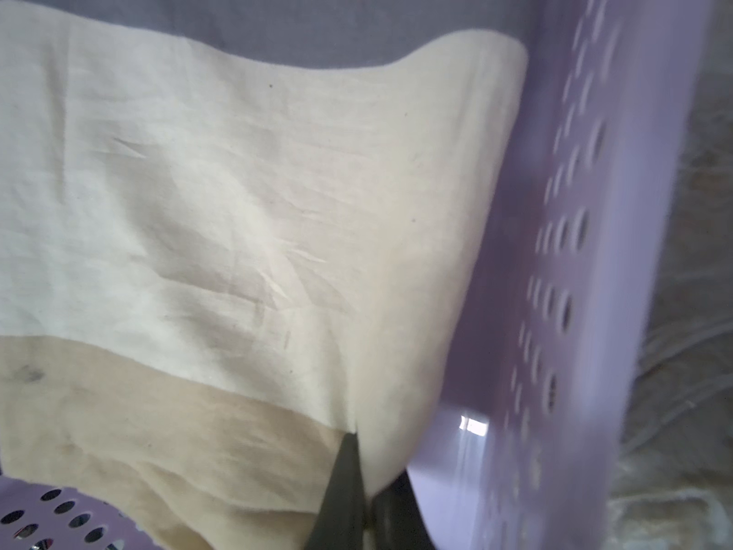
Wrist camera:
### For this image, determine the depth of the spot at pixel (x=421, y=525).
6.1 centimetres.

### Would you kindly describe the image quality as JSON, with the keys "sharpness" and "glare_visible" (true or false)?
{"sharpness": "somewhat soft", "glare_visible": true}

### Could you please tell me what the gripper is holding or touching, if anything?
A piece of fabric

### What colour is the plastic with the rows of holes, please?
Light purple

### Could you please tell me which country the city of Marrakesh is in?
Marrakesh is in Morocco.

### Distance, the spot at pixel (x=421, y=525) to the spot at pixel (x=187, y=287)?
9.6 centimetres.

### How far is it from the spot at pixel (x=724, y=497) over to the spot seen at (x=222, y=214)?
18.8 centimetres.

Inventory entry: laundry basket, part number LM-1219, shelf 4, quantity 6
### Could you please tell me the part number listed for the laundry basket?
The part number listed is LM-1219.

### In this picture, how far from the camera is the spot seen at (x=222, y=214)?
10.4 centimetres.

